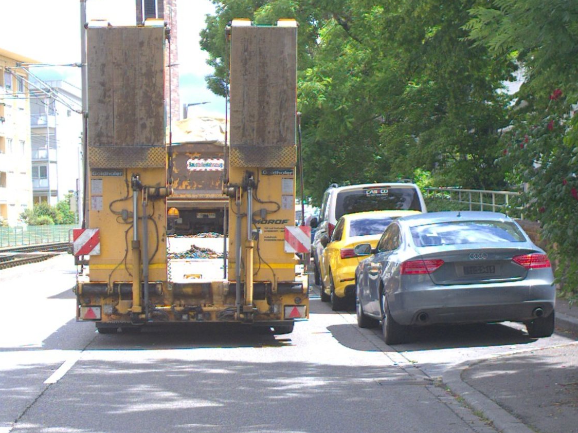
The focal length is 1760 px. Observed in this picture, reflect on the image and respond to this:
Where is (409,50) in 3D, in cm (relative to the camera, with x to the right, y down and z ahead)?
(268, -367, 3946)

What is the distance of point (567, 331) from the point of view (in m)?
19.4

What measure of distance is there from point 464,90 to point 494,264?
21287 mm

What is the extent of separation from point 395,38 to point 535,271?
1962 centimetres

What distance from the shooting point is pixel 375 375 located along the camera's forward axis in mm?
15839

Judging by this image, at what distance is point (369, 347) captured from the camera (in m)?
19.0

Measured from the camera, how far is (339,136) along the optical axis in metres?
39.9

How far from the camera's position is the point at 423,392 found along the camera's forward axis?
1427 cm

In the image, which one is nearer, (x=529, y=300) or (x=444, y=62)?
(x=529, y=300)

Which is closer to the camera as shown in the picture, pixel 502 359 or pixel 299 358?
pixel 502 359

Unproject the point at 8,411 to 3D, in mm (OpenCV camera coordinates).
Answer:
(-2073, 1436, 12952)

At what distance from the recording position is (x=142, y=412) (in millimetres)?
13101

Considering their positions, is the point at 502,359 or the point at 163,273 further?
the point at 163,273

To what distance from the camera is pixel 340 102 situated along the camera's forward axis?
129 ft

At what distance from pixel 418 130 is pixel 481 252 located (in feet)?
71.7

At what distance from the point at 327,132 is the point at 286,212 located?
2468 cm

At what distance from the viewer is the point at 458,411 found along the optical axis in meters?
12.8

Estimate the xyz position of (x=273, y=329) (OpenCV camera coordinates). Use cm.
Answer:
(-17, 129, 2020)

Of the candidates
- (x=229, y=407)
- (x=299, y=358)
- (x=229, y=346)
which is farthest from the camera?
(x=229, y=346)

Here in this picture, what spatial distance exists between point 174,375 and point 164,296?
9.50 feet

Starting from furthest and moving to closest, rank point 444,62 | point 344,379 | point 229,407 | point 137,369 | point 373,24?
point 373,24 > point 444,62 > point 137,369 > point 344,379 > point 229,407

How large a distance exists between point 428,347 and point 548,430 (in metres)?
7.09

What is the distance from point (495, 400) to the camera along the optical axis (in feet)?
43.9
